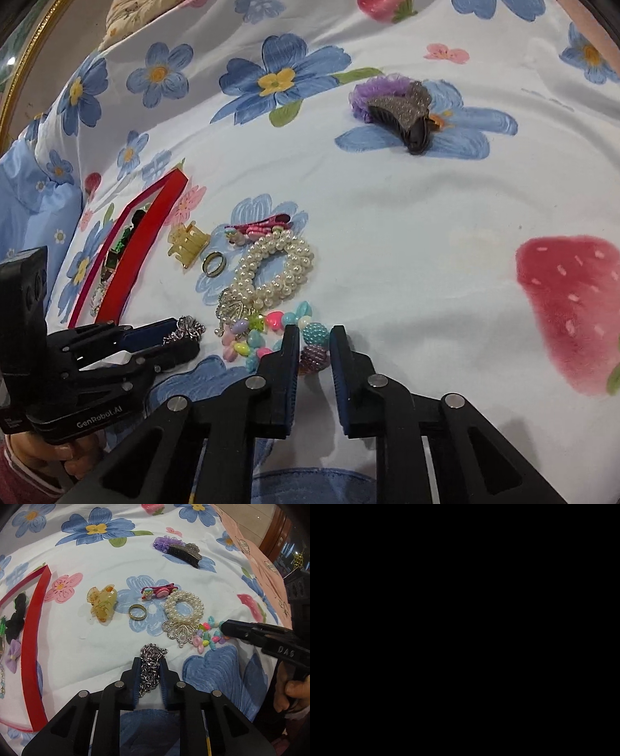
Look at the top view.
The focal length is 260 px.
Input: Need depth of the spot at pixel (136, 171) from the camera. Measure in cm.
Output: 49.6 cm
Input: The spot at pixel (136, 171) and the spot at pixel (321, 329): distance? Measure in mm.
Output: 608 mm
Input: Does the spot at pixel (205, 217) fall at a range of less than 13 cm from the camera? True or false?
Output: false
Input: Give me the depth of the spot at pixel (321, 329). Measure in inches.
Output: 5.1 in
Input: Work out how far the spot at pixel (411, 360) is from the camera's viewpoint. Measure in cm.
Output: 10.2 cm
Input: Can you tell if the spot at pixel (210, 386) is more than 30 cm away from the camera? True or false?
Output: false
